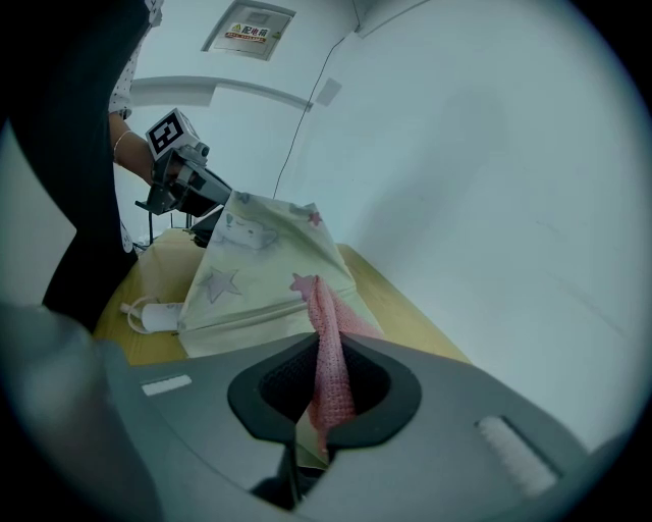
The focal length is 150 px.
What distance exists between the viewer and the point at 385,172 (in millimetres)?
457

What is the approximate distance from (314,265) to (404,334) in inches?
9.21

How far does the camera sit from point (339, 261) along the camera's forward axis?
0.689ft

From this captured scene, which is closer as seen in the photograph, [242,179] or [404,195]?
[404,195]

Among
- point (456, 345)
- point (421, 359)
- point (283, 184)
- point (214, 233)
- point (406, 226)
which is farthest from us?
point (283, 184)

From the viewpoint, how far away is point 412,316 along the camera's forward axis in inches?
12.74

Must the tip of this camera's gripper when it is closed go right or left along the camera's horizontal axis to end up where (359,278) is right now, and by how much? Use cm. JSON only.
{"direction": "right", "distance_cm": 9.2}

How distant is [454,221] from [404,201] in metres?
0.16

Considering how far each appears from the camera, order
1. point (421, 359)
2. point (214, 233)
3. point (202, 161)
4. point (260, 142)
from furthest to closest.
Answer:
point (260, 142) → point (202, 161) → point (214, 233) → point (421, 359)

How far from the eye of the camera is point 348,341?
0.289ft

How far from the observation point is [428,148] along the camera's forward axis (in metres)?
0.32

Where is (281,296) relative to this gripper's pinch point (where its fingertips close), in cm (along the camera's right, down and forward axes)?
(-4.2, -1.2, 5.0)

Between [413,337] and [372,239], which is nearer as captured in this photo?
[413,337]

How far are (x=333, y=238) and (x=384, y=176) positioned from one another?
13.59 inches

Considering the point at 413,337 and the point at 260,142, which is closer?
the point at 413,337

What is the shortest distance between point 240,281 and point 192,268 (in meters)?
0.19

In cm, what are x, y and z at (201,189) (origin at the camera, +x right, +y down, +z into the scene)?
(-19.7, -10.6, 18.7)

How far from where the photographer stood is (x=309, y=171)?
96.6 cm

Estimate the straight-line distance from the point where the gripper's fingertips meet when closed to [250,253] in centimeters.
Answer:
12.5

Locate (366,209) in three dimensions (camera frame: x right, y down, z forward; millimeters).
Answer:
(139, -174, 537)

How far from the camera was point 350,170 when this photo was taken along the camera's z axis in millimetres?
610

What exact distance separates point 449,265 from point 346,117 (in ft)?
2.76

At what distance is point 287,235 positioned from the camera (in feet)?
0.68

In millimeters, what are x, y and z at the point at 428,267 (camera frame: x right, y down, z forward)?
(246, 26, 337)

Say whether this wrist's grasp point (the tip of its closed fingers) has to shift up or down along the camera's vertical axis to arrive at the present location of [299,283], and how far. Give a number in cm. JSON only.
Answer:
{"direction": "up", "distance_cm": 2.2}

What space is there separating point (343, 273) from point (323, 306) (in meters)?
0.11

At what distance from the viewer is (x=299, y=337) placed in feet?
0.31
